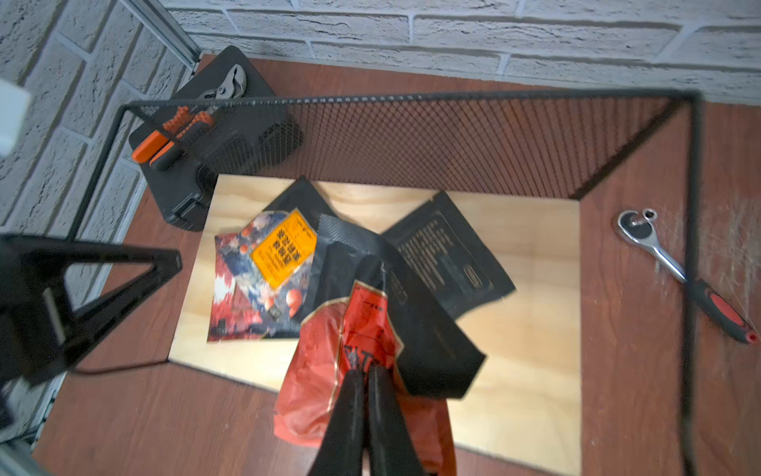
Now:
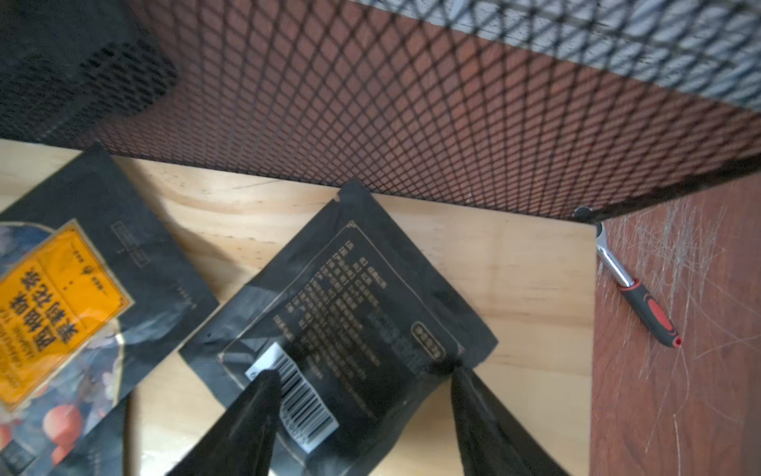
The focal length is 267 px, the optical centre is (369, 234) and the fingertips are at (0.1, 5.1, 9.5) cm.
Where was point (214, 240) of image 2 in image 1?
[355, 217]
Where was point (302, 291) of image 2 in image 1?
[407, 242]
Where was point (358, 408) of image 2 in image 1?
[433, 298]
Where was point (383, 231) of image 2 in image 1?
[452, 215]
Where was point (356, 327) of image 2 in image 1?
[434, 263]
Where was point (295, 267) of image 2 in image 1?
[404, 231]
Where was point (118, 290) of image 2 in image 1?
[316, 238]
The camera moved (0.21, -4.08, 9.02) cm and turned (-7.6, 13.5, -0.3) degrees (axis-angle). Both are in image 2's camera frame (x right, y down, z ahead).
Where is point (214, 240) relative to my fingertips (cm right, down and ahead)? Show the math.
Match in image 1: (355, 217)
Lens distortion: small
Without the rotation = (355, 217) rotated by (7.6, -13.5, 0.3) degrees = (289, 179)
Disparity in x = 289 - 214 = 75 px
Pixels from centre = 289 - 369 = -80 px
Depth = (focal length * move right - pixels from centre * move ahead) / disparity = (267 * 0.21 - (-80) * 9.02) / 75 = (56.07 - (-721.6)) / 75 = 777.67 / 75 = 10.4 cm
Right of the camera = (x - centre x) * depth / focal length = (214 - 369) * 10.4 / 267 = -6.0 cm
Down from the camera = (y - centre y) * depth / focal length = (240 - 234) * 10.4 / 267 = 0.2 cm
Offset = (right, down, depth) - fingertips = (-6.0, 0.2, 10.4) - (0.1, 5.1, 9.5) = (-6.1, -4.9, 0.9) cm
If I closed now, would that point be between the fingertips? no
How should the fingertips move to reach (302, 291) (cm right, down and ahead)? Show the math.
Match in image 1: (407, 242)
Lens distortion: small
Without the rotation = (407, 242) rotated by (7.6, -13.5, 0.3) degrees = (344, 206)
Disparity in y = 206 - 291 = -85 px
Pixels from centre = 206 - 234 = -28 px
Depth = (focal length * move down - pixels from centre * move ahead) / disparity = (267 * (-4.08) - (-28) * 9.02) / (-85) = (-1089.36 - (-252.56)) / (-85) = -836.8 / (-85) = 9.8 cm
Right of the camera ≈ -2.5 cm
Down from the camera ≈ 1.9 cm
Offset = (right, down, depth) - fingertips = (-2.5, 1.9, 9.8) - (0.1, 5.1, 9.5) = (-2.6, -3.2, 0.3) cm
If I closed now, would that point be between the fingertips? no
